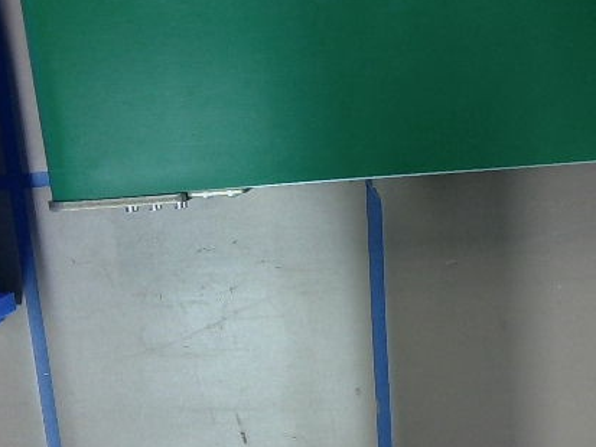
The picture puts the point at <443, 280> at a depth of 0.455 m.
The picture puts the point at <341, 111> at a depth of 0.375 m.
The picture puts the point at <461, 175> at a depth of 0.442 m.
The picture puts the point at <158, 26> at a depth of 0.376 m.
